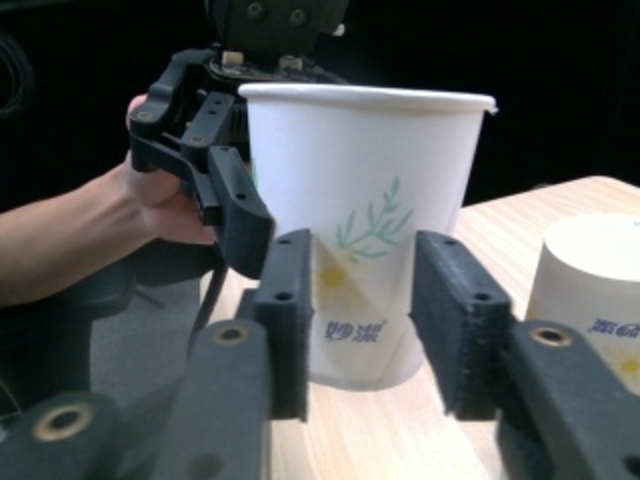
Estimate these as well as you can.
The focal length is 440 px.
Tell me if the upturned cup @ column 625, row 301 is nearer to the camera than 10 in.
Yes

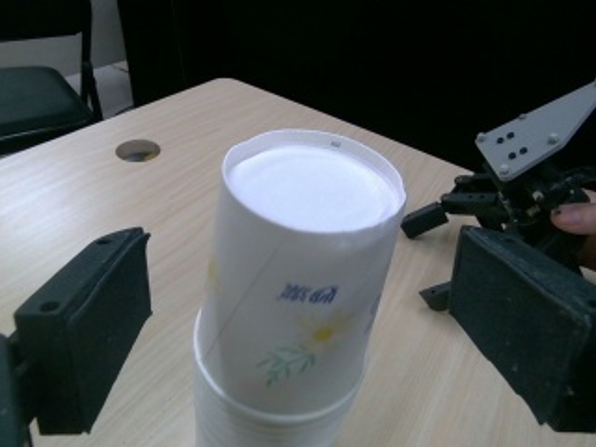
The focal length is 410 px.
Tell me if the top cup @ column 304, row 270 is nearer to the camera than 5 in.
Yes

